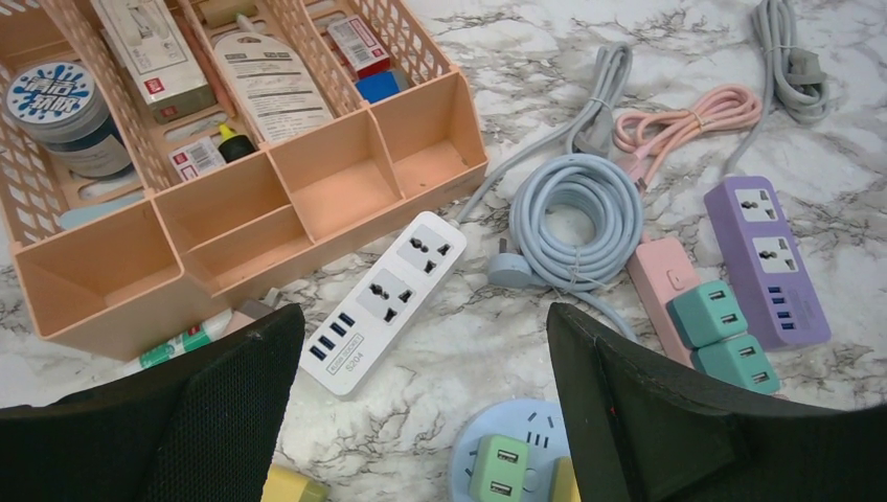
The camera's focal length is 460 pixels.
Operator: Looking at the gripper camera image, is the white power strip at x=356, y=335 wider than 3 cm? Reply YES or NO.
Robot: YES
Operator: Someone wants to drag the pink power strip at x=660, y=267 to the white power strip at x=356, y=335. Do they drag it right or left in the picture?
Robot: left
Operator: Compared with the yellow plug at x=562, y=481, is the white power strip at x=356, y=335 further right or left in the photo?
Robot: left
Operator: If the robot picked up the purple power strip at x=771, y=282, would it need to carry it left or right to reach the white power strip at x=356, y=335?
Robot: left
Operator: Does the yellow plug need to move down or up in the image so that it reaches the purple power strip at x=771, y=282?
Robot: up
